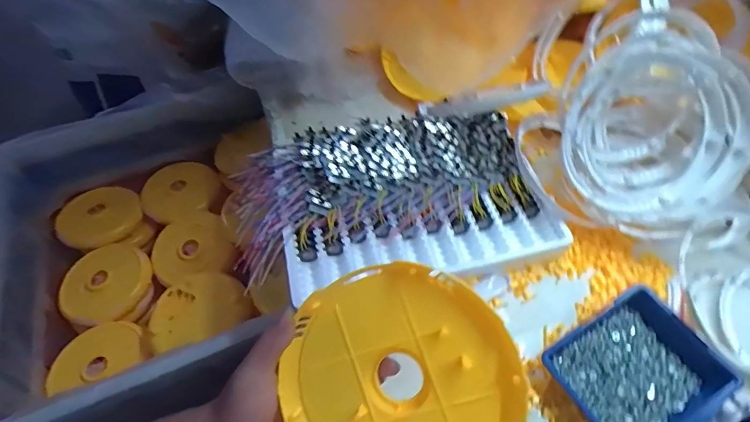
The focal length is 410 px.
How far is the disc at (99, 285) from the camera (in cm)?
86.3
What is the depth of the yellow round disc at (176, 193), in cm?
99.7
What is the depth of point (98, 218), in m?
0.936
